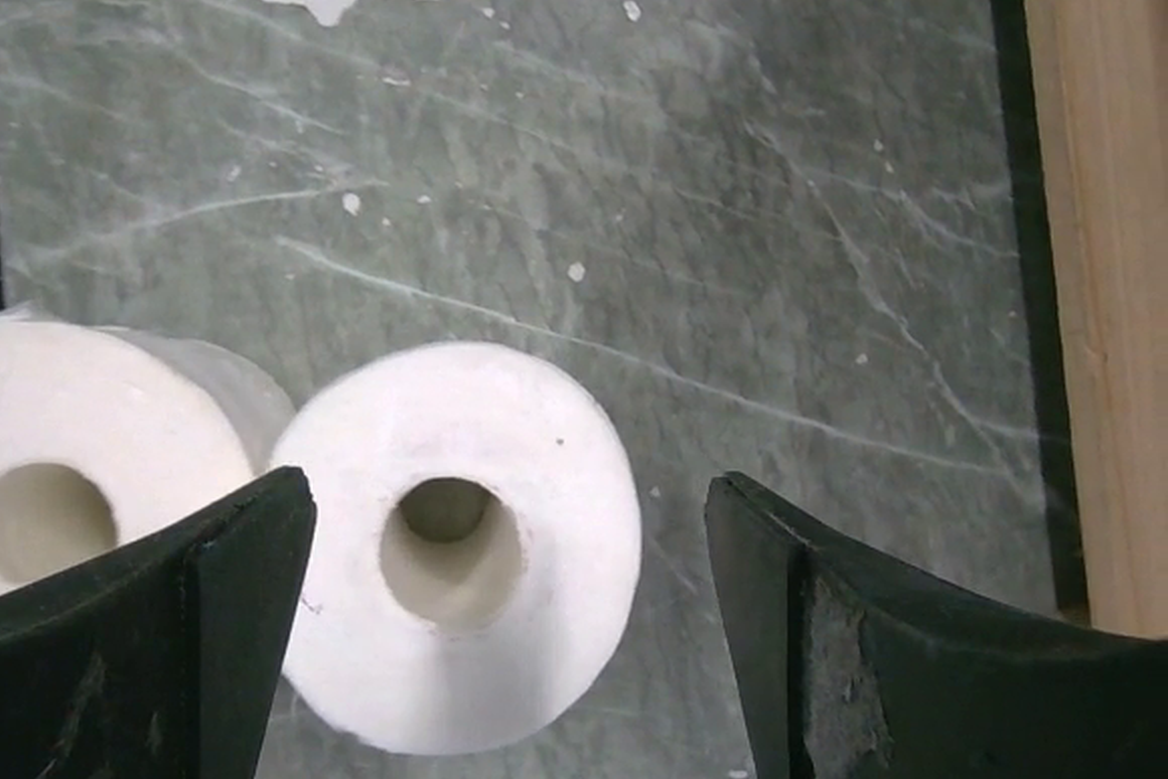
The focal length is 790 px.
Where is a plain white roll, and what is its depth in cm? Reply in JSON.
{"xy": [464, 612], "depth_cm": 21.4}
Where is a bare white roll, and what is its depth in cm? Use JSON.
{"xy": [43, 441], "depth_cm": 20.8}
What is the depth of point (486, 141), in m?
0.322
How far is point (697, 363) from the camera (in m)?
0.335
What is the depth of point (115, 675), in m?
0.077
